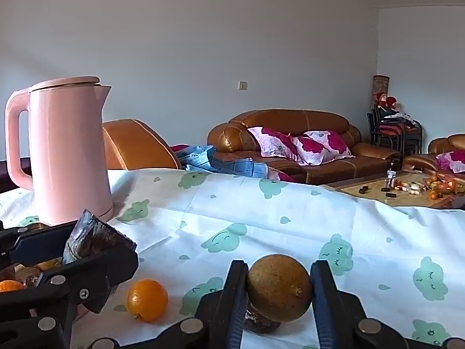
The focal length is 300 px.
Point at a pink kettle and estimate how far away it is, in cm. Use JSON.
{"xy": [69, 181], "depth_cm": 35.2}
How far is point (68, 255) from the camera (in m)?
0.121
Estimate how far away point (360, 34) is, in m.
3.938
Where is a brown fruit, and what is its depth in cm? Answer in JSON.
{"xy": [277, 283], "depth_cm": 10.4}
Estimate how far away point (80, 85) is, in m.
0.335
